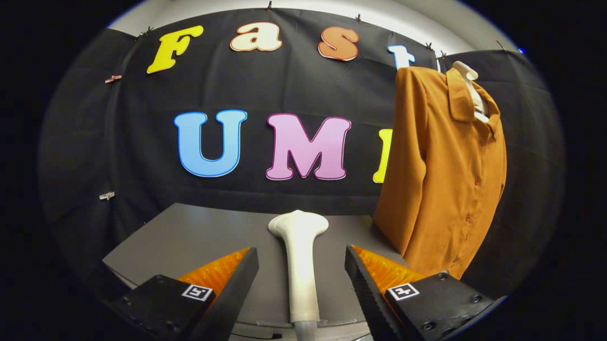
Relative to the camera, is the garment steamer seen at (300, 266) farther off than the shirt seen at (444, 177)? No
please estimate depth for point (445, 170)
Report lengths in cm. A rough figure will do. Close to 25 cm.
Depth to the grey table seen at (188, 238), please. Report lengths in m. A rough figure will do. I'd estimate 0.28 m.
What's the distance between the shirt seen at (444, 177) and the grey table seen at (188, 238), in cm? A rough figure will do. About 50 cm.
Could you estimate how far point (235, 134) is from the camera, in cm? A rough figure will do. 69 cm.
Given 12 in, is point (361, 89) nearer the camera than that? No
